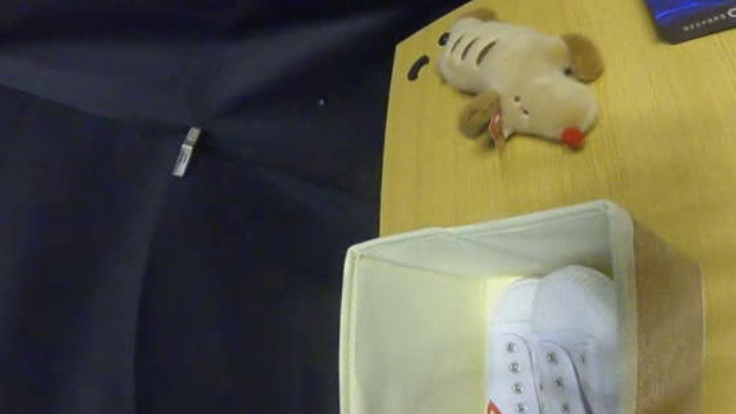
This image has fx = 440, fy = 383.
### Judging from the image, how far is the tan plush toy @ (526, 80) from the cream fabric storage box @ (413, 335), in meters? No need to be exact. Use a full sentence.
The distance separating the tan plush toy @ (526, 80) and the cream fabric storage box @ (413, 335) is roughly 0.28 meters.

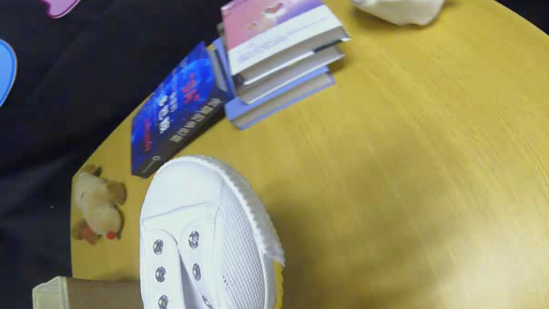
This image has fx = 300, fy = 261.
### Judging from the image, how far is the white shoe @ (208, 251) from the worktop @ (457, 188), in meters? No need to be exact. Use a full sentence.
The distance separating the white shoe @ (208, 251) and the worktop @ (457, 188) is roughly 0.26 meters.

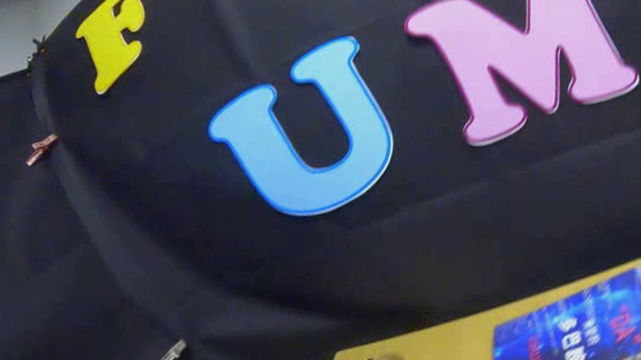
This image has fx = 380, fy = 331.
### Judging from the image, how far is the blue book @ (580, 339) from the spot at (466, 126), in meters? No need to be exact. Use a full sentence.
The distance separating the blue book @ (580, 339) and the spot at (466, 126) is roughly 0.44 meters.

